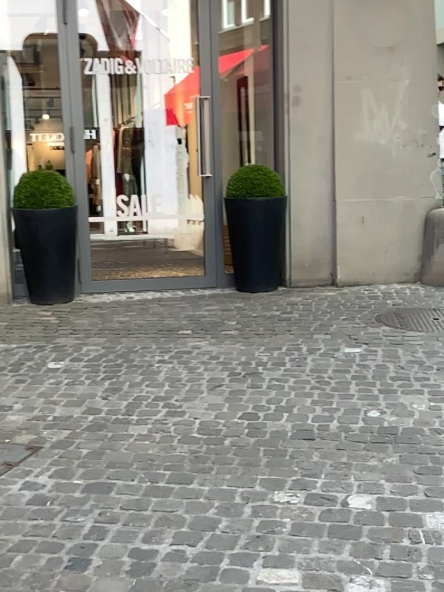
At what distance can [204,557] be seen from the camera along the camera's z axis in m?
2.79

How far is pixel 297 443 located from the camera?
3.71m

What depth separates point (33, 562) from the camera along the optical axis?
2792 millimetres

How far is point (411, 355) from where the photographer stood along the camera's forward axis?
4.89 m

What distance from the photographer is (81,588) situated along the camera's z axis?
263 centimetres

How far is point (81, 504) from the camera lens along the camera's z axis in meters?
3.20

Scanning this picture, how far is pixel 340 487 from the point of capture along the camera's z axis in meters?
3.28

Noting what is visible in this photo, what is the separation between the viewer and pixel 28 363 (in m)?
4.87

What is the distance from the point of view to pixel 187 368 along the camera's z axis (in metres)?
4.73
